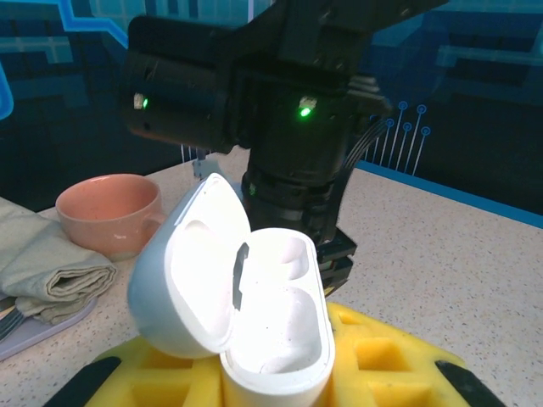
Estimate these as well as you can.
### What is the distance between the camera and the open white case near (x=280, y=339), in millimeters? Just the number.
65

### distance from camera to the spot at (x=473, y=160), in millimeters? Just the number.
608

### Check whether the spot at (x=209, y=290) lies at a greater depth than the spot at (x=307, y=170). Answer yes or no.
no

### What's the camera's distance to the spot at (x=495, y=12), in millimeters? Just the number.
514

### Estimate how far from the lens the spot at (x=166, y=27) is. Answer in millimeters. Just the number.
157

### What is the distance between the camera and the spot at (x=539, y=156), in millimeters? Just the number.
542

### Distance of the spot at (x=470, y=199) from camera < 1000mm? Answer yes or no.
yes

### I need the actual distance from the spot at (x=539, y=156) to the open white case near (x=280, y=339), not the on-screen one. Answer in millimeters. Just the number.
659

